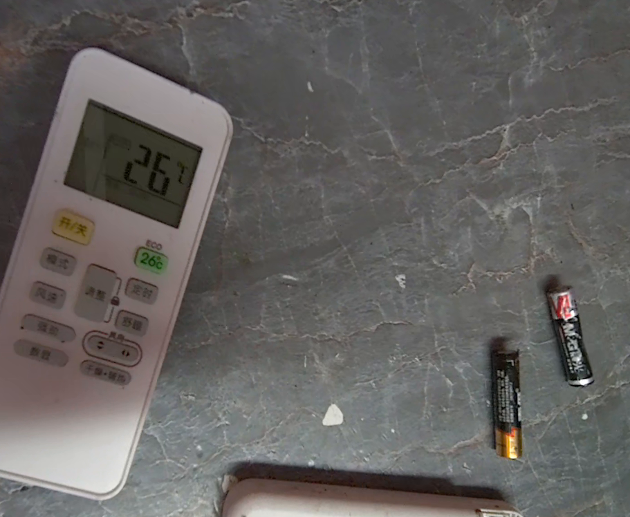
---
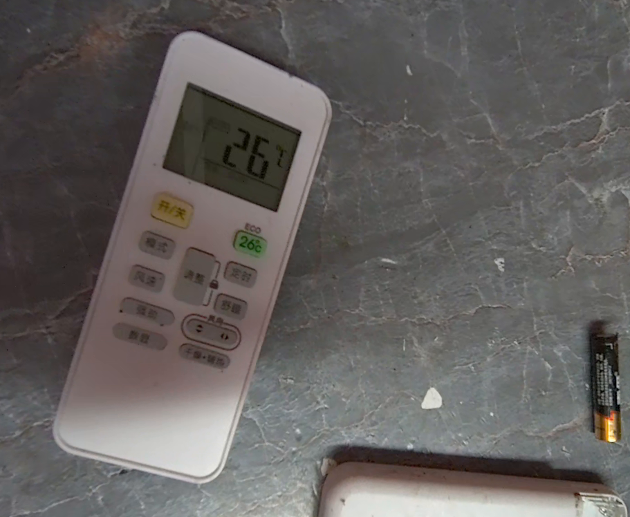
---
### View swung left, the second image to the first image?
No.

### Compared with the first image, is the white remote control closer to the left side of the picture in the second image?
No.

